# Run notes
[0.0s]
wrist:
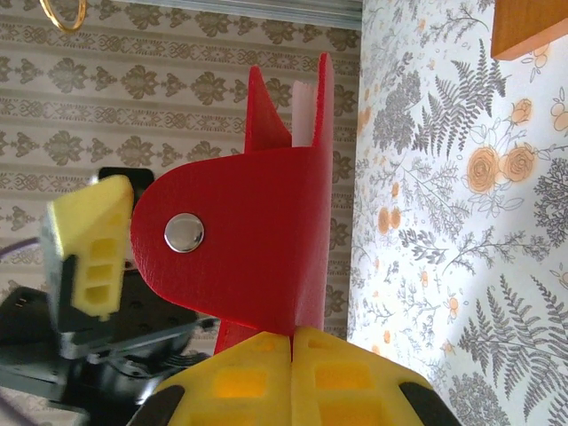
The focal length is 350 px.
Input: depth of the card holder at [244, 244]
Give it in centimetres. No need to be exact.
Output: approximately 9 cm
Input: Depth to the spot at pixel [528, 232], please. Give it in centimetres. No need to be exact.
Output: approximately 25 cm
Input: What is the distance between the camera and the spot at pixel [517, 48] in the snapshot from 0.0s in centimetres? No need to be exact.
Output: approximately 25 cm
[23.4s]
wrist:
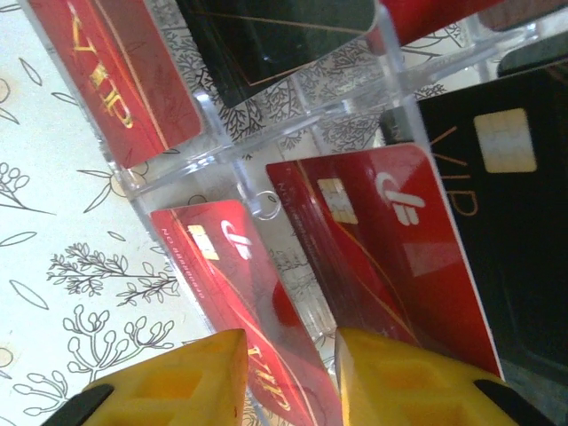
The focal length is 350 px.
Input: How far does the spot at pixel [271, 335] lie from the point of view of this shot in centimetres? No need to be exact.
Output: approximately 9 cm
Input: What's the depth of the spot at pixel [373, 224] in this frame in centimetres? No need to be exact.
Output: approximately 7 cm
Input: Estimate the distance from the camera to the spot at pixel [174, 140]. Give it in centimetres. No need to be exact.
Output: approximately 8 cm
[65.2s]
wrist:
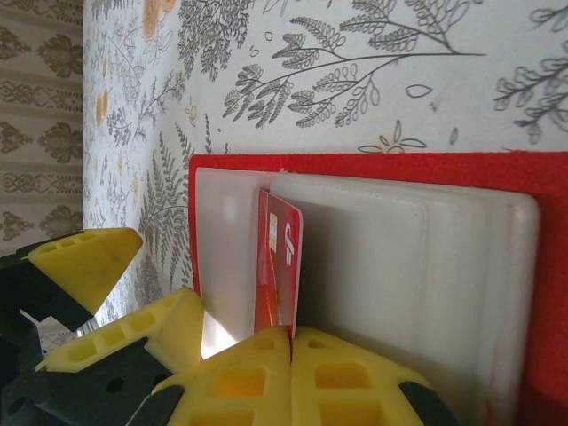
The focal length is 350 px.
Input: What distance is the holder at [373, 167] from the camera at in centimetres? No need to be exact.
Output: approximately 9 cm
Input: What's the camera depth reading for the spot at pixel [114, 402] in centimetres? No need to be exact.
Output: approximately 13 cm
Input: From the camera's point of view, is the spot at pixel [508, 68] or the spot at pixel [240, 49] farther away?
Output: the spot at pixel [240, 49]
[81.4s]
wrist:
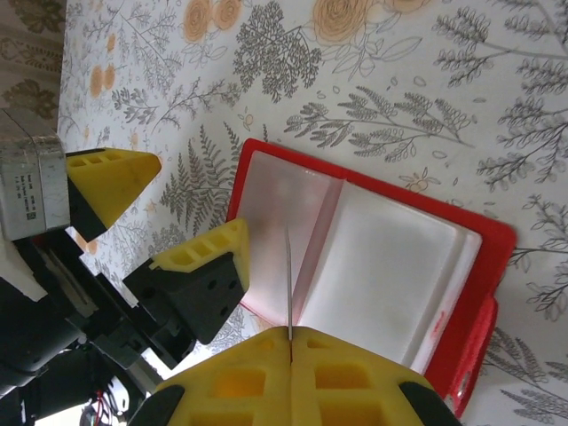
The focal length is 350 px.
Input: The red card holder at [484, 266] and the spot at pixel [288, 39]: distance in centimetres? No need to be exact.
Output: approximately 17 cm
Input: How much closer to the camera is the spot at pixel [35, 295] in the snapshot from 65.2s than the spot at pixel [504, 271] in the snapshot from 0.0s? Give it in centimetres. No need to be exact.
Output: 6 cm
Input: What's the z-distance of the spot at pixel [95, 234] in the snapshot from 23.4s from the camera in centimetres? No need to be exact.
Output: approximately 11 cm
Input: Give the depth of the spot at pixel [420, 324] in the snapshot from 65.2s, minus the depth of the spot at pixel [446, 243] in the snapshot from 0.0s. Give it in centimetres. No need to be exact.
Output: -28 cm
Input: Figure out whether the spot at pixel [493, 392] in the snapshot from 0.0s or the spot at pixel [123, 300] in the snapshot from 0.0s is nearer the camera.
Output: the spot at pixel [123, 300] in the snapshot from 0.0s
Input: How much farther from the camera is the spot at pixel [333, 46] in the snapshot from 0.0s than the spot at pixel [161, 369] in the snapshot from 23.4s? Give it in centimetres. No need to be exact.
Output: 66 cm
